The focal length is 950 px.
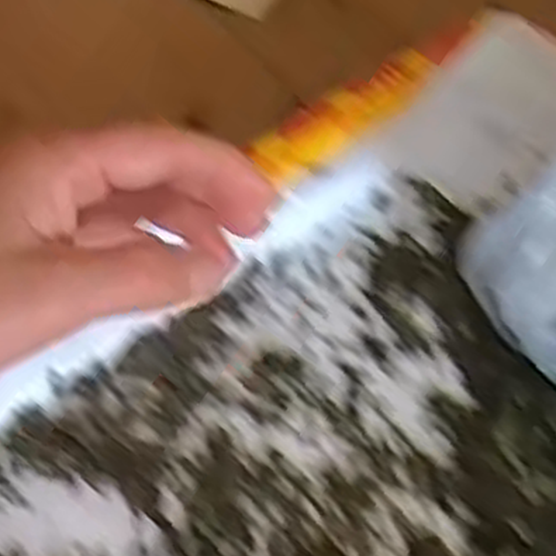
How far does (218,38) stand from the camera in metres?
0.570

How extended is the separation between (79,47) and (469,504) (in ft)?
1.026

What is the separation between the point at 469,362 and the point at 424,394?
0.092 feet

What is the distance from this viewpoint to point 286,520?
0.386m

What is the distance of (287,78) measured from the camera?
57.2 cm

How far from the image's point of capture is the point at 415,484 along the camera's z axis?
1.319 ft

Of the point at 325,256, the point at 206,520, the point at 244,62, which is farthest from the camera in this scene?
the point at 244,62

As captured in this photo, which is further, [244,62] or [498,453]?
[244,62]

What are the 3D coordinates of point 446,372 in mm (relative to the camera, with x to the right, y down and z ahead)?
(76, 43, 437)

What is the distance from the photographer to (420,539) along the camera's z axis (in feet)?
1.275

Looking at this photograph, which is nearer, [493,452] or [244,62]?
[493,452]

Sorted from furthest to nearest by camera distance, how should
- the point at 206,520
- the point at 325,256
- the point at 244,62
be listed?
the point at 244,62, the point at 325,256, the point at 206,520

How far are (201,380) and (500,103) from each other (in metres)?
0.216

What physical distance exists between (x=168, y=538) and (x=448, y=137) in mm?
253

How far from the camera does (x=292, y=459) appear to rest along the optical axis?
40.1 cm

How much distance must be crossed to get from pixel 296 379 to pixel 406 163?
5.58 inches

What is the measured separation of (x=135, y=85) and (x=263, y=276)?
0.489ft

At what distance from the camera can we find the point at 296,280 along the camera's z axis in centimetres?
45.2

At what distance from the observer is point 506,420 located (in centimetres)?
42.1

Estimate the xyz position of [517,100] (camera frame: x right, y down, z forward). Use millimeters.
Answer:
(122, -91, 500)

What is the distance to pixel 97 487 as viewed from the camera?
0.381 metres

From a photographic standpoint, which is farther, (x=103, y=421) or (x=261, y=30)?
(x=261, y=30)

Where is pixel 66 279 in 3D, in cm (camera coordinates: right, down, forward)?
(-6.1, 0.0, 27.0)
